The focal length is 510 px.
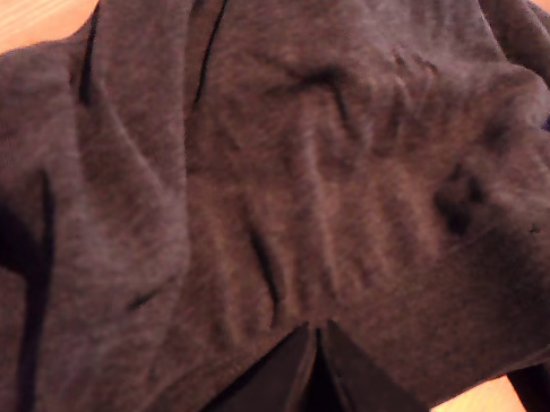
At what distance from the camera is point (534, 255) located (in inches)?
5.84

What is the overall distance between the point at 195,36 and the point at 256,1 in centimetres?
2.4

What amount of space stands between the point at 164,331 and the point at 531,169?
127 millimetres

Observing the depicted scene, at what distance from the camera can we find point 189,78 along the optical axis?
0.510 feet

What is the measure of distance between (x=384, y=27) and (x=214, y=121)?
73 millimetres

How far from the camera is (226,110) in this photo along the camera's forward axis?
0.153 metres

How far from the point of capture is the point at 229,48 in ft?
0.526

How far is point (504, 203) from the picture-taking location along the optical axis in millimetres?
157

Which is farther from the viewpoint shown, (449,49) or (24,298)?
(449,49)

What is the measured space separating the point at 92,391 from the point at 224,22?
0.368 feet

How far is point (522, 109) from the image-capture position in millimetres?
176

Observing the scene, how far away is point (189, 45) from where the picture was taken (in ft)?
0.526

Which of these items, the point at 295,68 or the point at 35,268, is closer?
the point at 35,268

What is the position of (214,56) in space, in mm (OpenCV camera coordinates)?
(-18, -45, 158)

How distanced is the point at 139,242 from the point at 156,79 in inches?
1.90

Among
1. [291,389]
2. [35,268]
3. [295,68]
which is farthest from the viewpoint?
[295,68]

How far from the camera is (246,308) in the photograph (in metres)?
0.131

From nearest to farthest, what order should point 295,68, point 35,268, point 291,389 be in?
point 291,389 → point 35,268 → point 295,68

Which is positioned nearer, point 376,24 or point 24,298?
point 24,298

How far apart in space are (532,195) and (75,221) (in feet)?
0.445

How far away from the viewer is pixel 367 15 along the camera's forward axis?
0.584 feet

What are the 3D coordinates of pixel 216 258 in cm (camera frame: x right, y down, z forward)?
(-1.5, 1.4, 13.5)

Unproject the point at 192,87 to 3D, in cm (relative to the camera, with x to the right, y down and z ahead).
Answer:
(-2.4, -3.5, 15.5)
